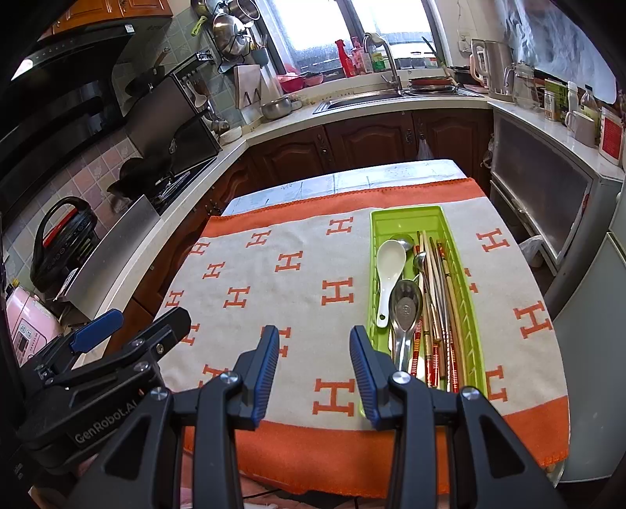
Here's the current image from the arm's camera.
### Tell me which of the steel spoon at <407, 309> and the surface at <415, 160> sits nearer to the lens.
The steel spoon at <407, 309>.

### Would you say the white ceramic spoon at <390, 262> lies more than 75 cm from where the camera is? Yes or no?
No.

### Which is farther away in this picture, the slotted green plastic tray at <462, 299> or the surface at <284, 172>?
The surface at <284, 172>.

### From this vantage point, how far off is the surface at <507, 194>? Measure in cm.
67.3 cm.

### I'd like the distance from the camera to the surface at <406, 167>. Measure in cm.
53.4 cm.

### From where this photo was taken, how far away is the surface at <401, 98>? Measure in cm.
76.4 cm.

